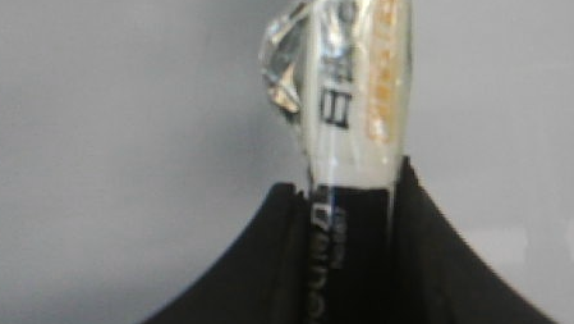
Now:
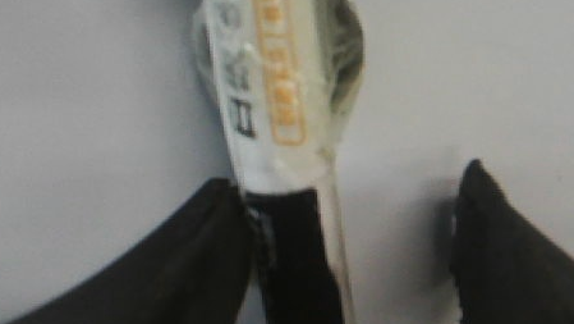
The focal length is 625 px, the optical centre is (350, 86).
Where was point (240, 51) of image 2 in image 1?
moved
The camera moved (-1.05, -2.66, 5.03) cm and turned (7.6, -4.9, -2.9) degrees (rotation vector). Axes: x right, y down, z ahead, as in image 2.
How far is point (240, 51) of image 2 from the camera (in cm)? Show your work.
Same point in image 1: it moved, so can't triangulate
Estimated depth ~ 9.5 cm
